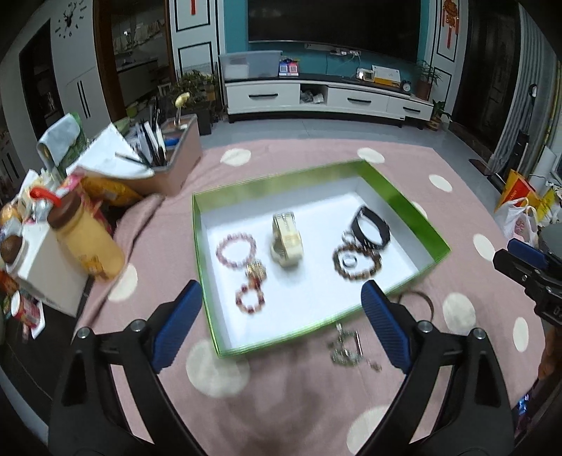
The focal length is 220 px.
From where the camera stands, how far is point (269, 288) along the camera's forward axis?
0.837ft

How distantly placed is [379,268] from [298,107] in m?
1.706

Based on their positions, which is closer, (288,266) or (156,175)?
(288,266)

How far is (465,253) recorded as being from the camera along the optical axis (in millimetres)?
280

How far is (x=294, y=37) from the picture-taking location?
134.1 cm

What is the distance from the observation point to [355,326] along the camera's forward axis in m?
0.220

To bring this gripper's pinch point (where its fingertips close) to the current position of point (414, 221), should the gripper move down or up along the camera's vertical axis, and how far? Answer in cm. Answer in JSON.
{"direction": "up", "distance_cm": 3.5}

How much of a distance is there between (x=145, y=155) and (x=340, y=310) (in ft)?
1.368

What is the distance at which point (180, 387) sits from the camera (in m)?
0.164

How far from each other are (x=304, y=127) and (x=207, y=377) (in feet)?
5.740

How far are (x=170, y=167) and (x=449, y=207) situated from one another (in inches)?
22.25

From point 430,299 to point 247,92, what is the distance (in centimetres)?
176.3

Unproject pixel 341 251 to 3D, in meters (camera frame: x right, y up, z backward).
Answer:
(0.084, -0.040, -0.290)

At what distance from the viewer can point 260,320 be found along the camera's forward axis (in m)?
0.226

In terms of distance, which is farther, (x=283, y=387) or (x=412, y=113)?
(x=412, y=113)

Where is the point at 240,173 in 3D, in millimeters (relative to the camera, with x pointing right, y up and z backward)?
(-81, 98, -421)

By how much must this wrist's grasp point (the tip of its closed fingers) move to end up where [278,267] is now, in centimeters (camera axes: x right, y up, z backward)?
(-0.3, -2.4, -14.5)

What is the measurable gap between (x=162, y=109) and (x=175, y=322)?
1.531 ft

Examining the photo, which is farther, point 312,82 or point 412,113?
point 412,113

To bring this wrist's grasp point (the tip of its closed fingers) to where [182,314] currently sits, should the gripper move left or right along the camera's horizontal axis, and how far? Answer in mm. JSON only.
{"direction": "left", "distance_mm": 43}

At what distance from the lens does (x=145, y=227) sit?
321 mm

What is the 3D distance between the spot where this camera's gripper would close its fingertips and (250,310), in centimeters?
12.6

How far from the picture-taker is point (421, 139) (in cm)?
166.3

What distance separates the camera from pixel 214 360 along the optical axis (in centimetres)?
19.3

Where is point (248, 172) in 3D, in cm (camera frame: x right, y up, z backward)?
(-6.6, 10.1, -42.5)

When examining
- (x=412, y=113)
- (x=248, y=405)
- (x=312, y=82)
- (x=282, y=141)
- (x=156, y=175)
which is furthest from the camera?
(x=412, y=113)

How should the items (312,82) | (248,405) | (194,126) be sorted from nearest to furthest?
(248,405) < (194,126) < (312,82)
